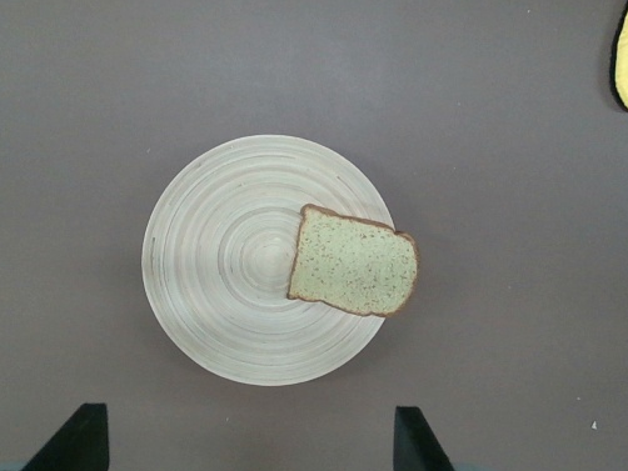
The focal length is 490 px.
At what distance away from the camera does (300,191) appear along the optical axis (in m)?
0.569

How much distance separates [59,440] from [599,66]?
0.658 m

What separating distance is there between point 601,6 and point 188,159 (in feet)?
1.671

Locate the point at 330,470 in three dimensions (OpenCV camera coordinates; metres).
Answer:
(0.022, 0.314, 0.648)

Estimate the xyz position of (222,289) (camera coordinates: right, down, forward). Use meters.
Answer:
(-0.113, 0.066, 0.588)

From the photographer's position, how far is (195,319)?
58.0 cm

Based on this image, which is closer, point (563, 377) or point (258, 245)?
point (258, 245)

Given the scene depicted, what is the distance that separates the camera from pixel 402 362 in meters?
0.630

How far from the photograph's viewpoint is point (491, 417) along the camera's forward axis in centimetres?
64.7

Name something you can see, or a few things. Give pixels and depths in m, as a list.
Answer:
- bread (352, 261): 0.557 m
- pale wooden plate (225, 265): 0.585 m

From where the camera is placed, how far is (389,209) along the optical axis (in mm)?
598

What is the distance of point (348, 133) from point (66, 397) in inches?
19.54

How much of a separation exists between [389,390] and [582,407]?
253 millimetres

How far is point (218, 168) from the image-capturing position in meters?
0.548

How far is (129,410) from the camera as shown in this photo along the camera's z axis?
24.46 inches

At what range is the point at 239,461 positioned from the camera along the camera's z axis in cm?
64.0

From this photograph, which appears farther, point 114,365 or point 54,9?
point 114,365
